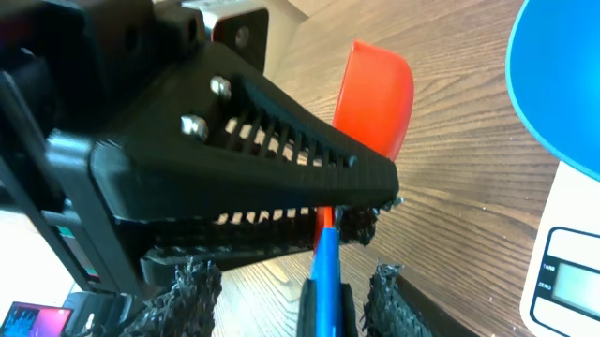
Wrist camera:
<question>i need the depth for pixel column 38, row 164
A) 3 inches
B) 2 inches
C) 5 inches</question>
<answer>A) 3 inches</answer>
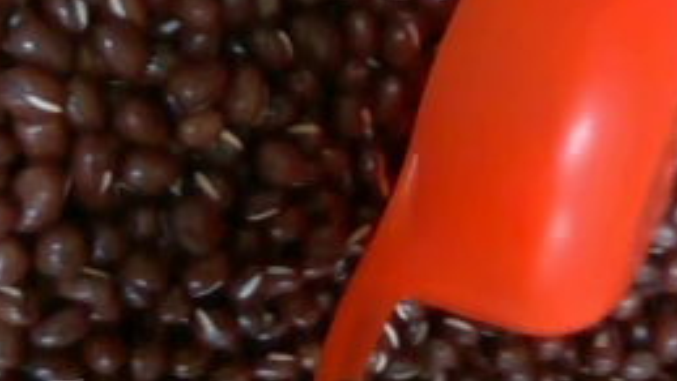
<question>i need the depth for pixel column 254, row 207
A) 8 inches
B) 5 inches</question>
<answer>B) 5 inches</answer>
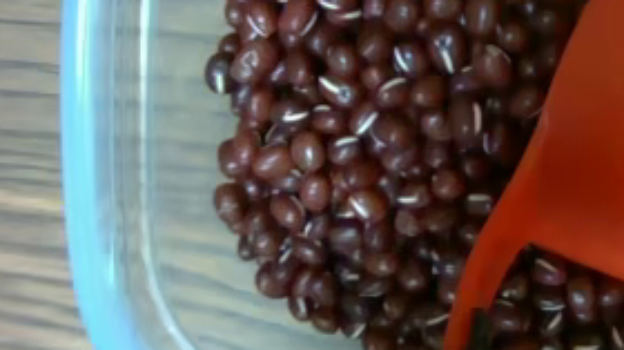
<question>i need the depth for pixel column 67, row 181
A) 15 inches
B) 7 inches</question>
<answer>B) 7 inches</answer>
